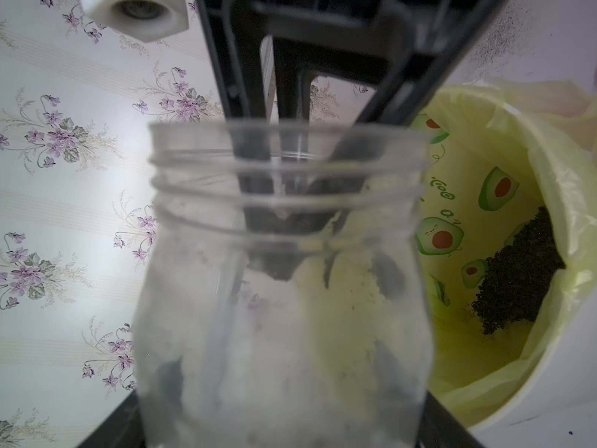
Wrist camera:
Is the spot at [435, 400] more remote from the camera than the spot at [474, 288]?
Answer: no
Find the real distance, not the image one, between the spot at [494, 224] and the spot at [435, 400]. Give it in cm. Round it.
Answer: 33
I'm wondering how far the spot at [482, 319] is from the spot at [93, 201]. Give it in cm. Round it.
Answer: 64
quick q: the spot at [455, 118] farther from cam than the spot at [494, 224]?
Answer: no
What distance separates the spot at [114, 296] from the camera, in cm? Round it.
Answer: 43
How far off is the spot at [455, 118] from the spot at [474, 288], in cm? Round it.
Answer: 26
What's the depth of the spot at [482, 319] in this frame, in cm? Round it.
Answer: 38
